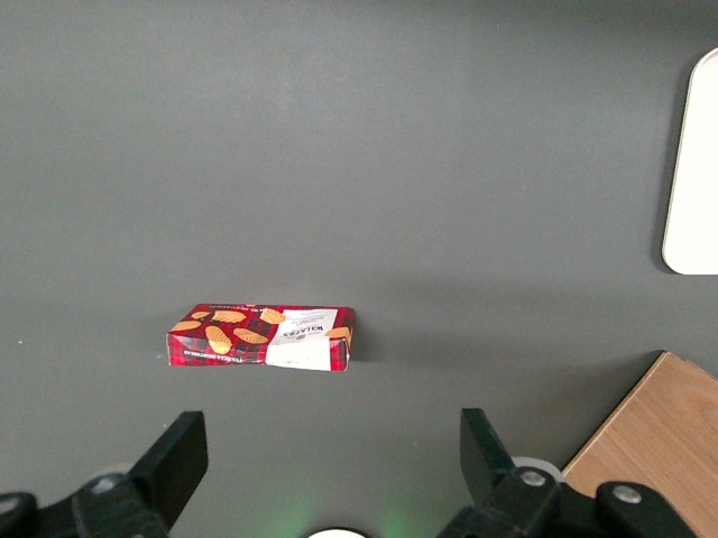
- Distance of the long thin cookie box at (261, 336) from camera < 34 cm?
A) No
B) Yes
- A
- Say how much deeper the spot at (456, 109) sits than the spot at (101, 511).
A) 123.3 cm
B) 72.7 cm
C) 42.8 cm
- C
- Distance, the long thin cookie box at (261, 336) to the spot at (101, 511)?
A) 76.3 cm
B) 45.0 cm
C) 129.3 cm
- B
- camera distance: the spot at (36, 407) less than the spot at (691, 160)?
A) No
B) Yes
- A
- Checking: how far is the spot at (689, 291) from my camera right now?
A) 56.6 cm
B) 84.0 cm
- A
